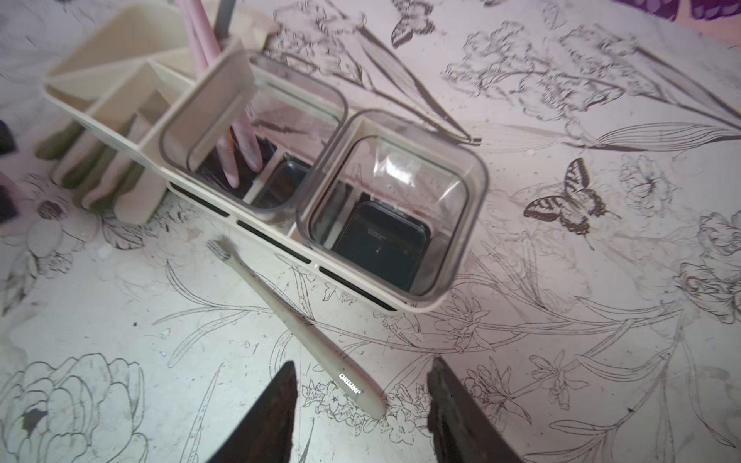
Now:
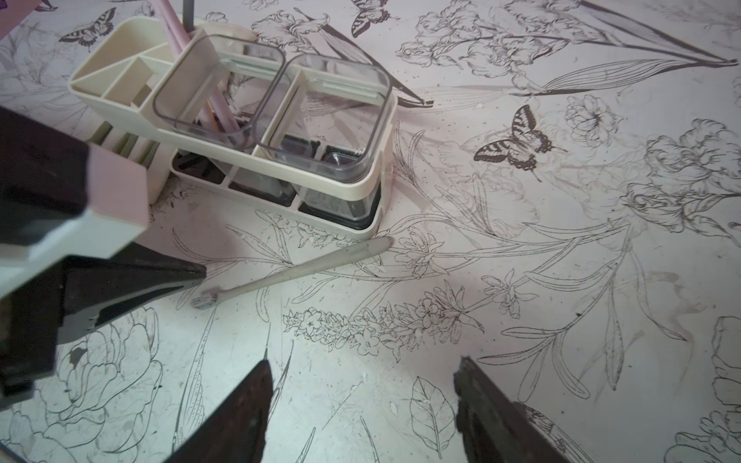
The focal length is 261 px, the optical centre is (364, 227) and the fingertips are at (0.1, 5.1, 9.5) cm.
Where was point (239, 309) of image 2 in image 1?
[248, 373]
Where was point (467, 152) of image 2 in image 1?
[517, 205]
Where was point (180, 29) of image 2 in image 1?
[208, 35]
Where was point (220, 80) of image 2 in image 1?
[249, 102]
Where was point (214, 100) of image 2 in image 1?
[240, 127]
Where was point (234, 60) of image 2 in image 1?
[272, 84]
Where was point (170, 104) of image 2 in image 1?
[181, 138]
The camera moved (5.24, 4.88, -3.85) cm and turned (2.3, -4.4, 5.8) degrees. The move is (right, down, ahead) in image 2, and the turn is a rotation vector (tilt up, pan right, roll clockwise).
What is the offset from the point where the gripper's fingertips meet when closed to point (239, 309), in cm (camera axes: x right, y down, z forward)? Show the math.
Same point in image 1: (248, 373)
Lens distortion: small
With the camera's turn undone = (248, 373) rotated by (-2.3, 4.4, -5.8) degrees = (284, 393)
Parallax in y = 393 − 309 = 84 px
Pixels from centre = 393 − 227 = 166 px
Depth = (focal length × move down − pixels from centre × move ahead) / parallax = (261 × 4.88 − 166 × (-3.85)) / 84 = (1273.68 − (-639.1)) / 84 = 1912.78 / 84 = 22.8 cm
Right of the camera ≈ -10.8 cm
Down from the camera ≈ 6.6 cm
From the fingertips = (right, down, depth) − fingertips = (-10.8, 6.6, 22.8) − (0.1, 5.1, 9.5) = (-10.9, 1.5, 13.3) cm
Between the fingers? no
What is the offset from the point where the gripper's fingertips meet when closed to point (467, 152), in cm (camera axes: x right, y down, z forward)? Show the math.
Same point in image 1: (517, 205)
Lens distortion: small
With the camera's turn undone = (517, 205) rotated by (-2.3, 4.4, -5.8) degrees = (542, 198)
Parallax in x = 542 − 467 = 75 px
Pixels from centre = 542 − 364 = 178 px
Depth = (focal length × move right − pixels from centre × move ahead) / parallax = (261 × 5.24 − 178 × (-3.85)) / 75 = (1367.64 − (-685.3)) / 75 = 2052.94 / 75 = 27.4 cm
Right of the camera ≈ 10.9 cm
Down from the camera ≈ -7.4 cm
From the fingertips = (right, down, depth) − fingertips = (10.9, -7.4, 27.4) − (0.1, 5.1, 9.5) = (10.8, -12.5, 17.9) cm
Between the fingers? no
